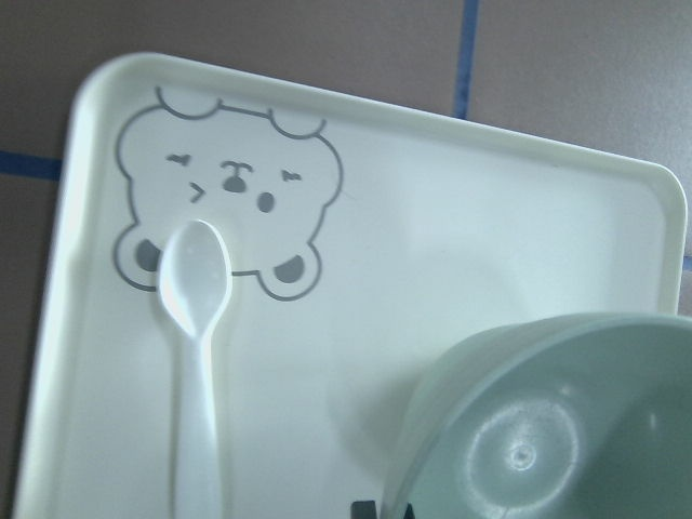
The distance between the lens and the held bowl at x=551, y=431 is 0.214 meters.
The held bowl at x=551, y=431 and the spot at pixel x=253, y=137 sit about 0.195 meters from each other.
The spot at pixel x=415, y=76 is at a depth of 0.286 meters.
Looking through the camera, the spot at pixel x=305, y=380 is about 0.266 meters away.
For the spot at pixel x=602, y=404 versus the spot at pixel x=253, y=137, closer to the camera is the spot at pixel x=602, y=404.
The distance between the lens and the spot at pixel x=267, y=68 is 0.258 meters.
The photo places the spot at pixel x=57, y=22 at a depth of 0.225 meters.
The estimated depth of the spot at pixel x=90, y=155 from the camera is 0.230 meters.
